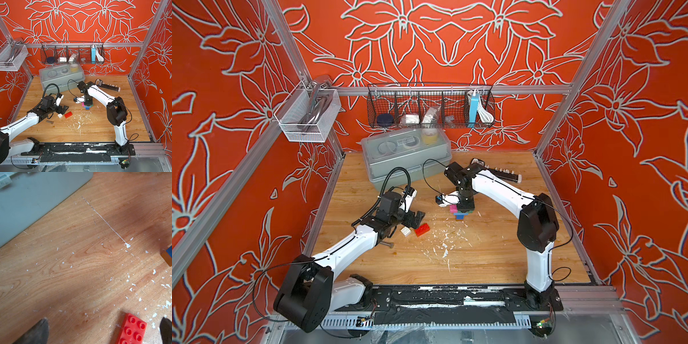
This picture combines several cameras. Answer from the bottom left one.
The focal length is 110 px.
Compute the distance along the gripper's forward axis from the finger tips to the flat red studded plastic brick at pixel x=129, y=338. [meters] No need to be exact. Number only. 0.04
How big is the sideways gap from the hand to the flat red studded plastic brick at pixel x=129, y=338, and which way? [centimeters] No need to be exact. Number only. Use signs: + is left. -4
